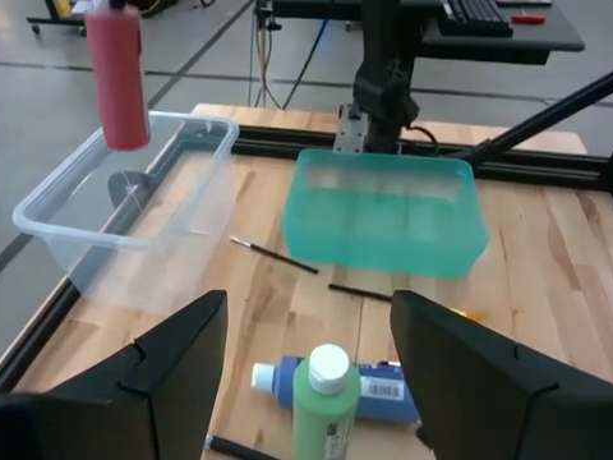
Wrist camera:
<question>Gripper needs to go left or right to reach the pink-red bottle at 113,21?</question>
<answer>Looks like left.</answer>
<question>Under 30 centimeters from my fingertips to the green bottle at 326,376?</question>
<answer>yep</answer>
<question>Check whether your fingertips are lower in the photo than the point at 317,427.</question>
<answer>Nope.</answer>
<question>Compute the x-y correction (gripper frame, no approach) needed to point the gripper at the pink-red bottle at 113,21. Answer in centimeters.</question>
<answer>Move 15.5 centimeters to the left and 10.9 centimeters up.</answer>
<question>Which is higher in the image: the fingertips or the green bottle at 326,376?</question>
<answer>In the image, the fingertips appear higher than the green bottle at 326,376.</answer>
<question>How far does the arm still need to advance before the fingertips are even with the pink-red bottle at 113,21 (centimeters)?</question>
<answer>Estimated 31.1 centimeters.</answer>
